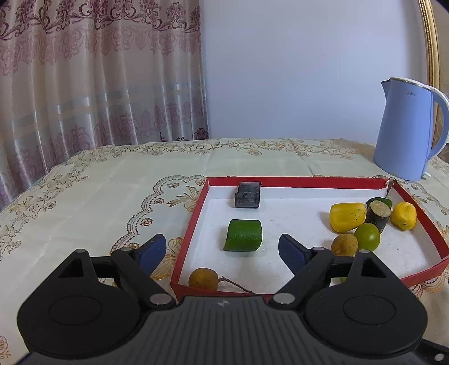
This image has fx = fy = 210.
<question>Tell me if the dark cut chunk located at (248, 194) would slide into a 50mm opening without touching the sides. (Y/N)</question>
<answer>Y.</answer>
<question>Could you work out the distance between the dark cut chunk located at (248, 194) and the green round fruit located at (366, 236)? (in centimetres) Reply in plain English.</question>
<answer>A straight line from the dark cut chunk located at (248, 194) to the green round fruit located at (366, 236) would be 15.9cm long.</answer>
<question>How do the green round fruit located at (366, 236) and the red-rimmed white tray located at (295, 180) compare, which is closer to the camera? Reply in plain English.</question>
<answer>Checking the green round fruit located at (366, 236) against the red-rimmed white tray located at (295, 180), the one with less depth is the green round fruit.</answer>
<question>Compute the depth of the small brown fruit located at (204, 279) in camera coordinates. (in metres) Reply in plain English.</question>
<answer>The distance from the camera to the small brown fruit located at (204, 279) is 0.166m.</answer>
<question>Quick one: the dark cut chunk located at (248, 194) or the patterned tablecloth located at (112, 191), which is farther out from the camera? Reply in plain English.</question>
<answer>From the camera's viewpoint, the farther of the patterned tablecloth located at (112, 191) and the dark cut chunk located at (248, 194) is the patterned tablecloth.</answer>
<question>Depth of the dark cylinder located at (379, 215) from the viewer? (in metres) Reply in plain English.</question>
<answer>Measured from the camera, the dark cylinder located at (379, 215) is 0.208m away.</answer>
